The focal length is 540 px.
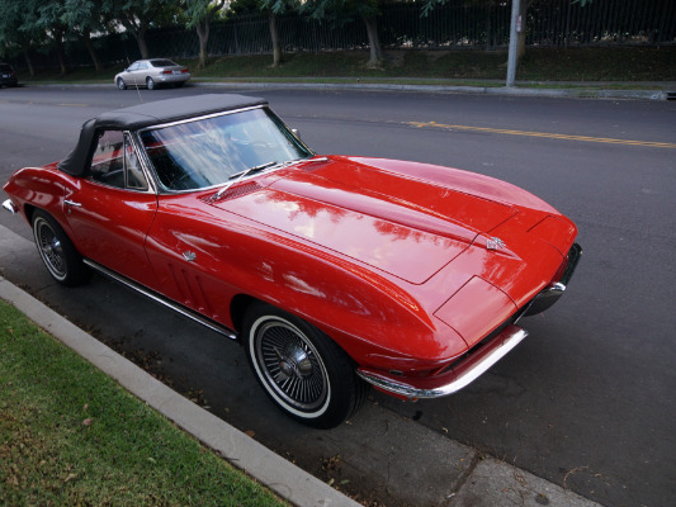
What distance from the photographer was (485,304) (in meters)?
2.65

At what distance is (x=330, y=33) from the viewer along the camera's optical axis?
26533mm

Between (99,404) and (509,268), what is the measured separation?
97.4 inches

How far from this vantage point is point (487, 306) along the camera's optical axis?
2.66 m

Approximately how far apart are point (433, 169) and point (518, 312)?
1.65 m

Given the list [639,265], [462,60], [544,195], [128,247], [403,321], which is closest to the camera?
[403,321]

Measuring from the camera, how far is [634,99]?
543 inches

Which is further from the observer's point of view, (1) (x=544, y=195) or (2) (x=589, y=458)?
(1) (x=544, y=195)

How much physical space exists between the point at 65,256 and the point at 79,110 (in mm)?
15633

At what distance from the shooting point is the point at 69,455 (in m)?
2.79

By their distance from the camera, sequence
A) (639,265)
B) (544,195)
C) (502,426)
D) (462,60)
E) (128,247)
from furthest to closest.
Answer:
1. (462,60)
2. (544,195)
3. (639,265)
4. (128,247)
5. (502,426)

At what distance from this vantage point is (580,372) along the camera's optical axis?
11.3ft

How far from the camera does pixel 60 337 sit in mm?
3892

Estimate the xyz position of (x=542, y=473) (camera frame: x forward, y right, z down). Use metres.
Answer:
(2.72, 1.01, 1.09)

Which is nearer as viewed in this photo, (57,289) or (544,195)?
(57,289)

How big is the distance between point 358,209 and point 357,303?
90 cm

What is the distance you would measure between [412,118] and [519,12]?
7.11 metres

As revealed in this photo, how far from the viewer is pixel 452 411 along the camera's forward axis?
3193 mm

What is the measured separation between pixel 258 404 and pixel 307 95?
16134 millimetres

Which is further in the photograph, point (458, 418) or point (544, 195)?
point (544, 195)

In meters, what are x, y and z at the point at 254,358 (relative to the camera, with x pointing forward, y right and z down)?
(3.22, -0.50, 0.63)

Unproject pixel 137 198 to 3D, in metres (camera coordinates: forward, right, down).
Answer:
(3.74, -1.40, -0.39)

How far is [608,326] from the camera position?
3889 mm
